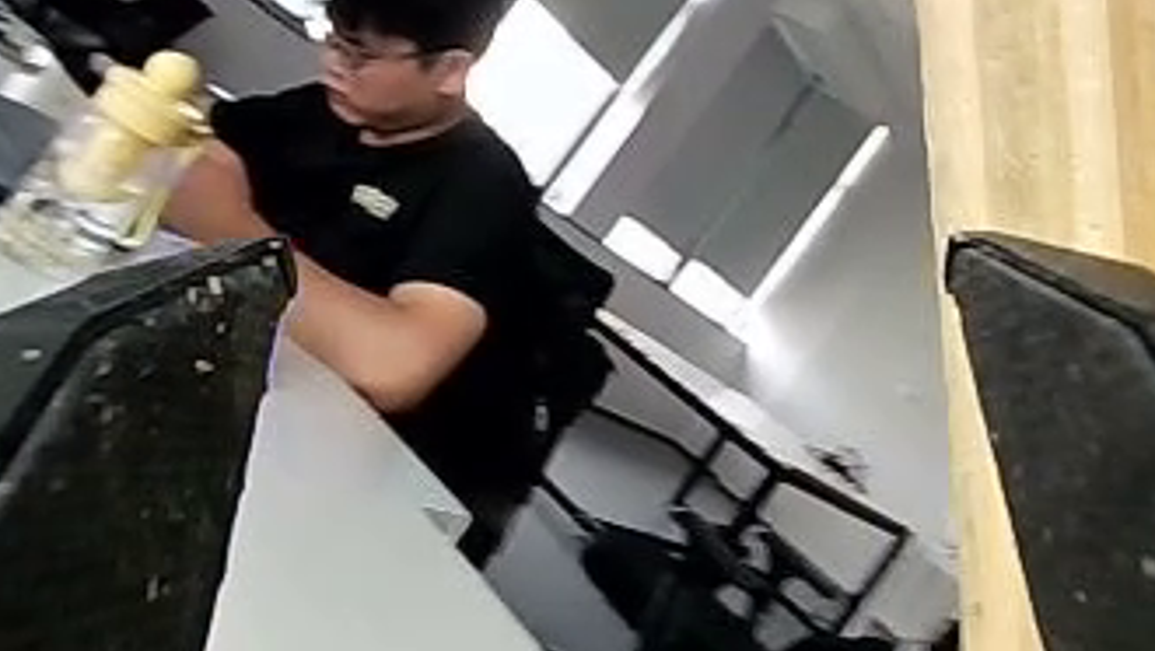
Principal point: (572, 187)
Q1. Give the bottle's coordinates in the camera frame, in cm, with axes x right, y down, z forward.
A1. -37.2, 0.7, 77.9

